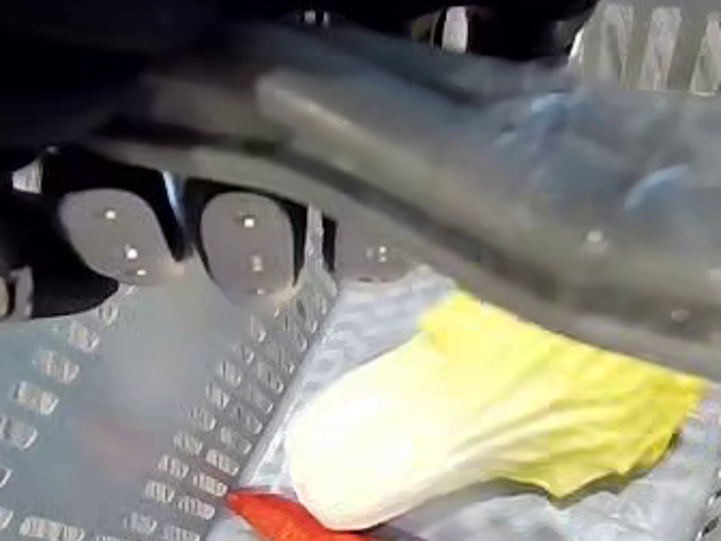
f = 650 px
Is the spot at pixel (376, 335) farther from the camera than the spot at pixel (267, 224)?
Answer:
yes
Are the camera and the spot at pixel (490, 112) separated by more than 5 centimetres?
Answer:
yes
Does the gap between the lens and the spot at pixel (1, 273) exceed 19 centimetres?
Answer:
no
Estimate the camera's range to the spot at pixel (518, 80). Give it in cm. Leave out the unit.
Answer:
6.8
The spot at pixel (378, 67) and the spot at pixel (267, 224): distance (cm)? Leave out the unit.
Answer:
2.6
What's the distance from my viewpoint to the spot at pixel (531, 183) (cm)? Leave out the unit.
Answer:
6.3
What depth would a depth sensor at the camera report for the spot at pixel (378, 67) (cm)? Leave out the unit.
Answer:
6.8
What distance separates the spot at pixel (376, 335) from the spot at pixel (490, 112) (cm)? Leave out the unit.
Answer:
30.4
